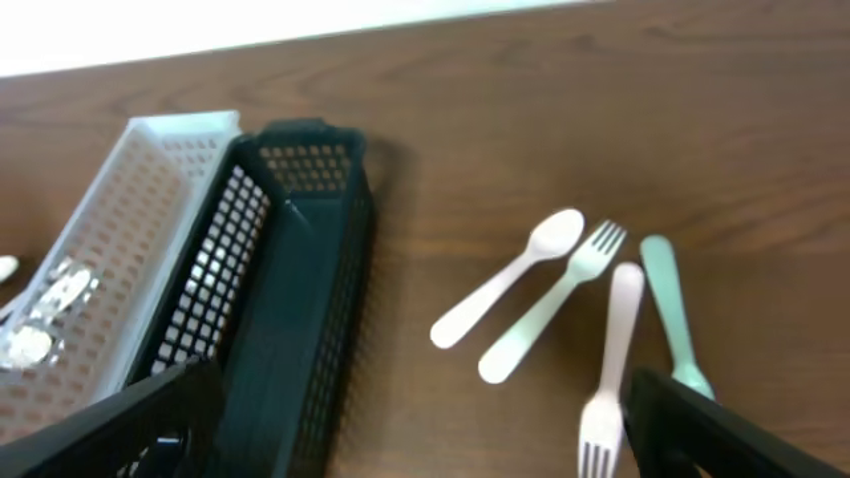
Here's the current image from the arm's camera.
<question>i want the pink spoon at [511, 278] where the green handle at [671, 312] is. how far left/right, up/down and forward/back in camera terms?
(1) 10.8 centimetres to the right / 2.2 centimetres up / 4.0 centimetres back (2) 10.8 centimetres to the left / 2.2 centimetres up / 4.0 centimetres back (3) 10.8 centimetres to the right / 2.2 centimetres down / 4.0 centimetres back (4) 10.8 centimetres to the left / 2.2 centimetres down / 4.0 centimetres back</question>
<answer>(3)</answer>
<question>Vertical direction only, in the image: which way is the pink fork at [611, 351] from the pink spoon at [511, 278], up or down?
(1) down (2) up</question>
<answer>(1)</answer>
<question>Is the green fork at [551, 304] within 20 centimetres of the gripper's fingertips in a straight line?
(1) No (2) Yes</question>
<answer>(1)</answer>
<question>Assuming the camera doesn't move, which way should the pink fork at [611, 351] be pushed sideways so it sits in the horizontal centre of the image?
(1) right (2) left</question>
<answer>(2)</answer>
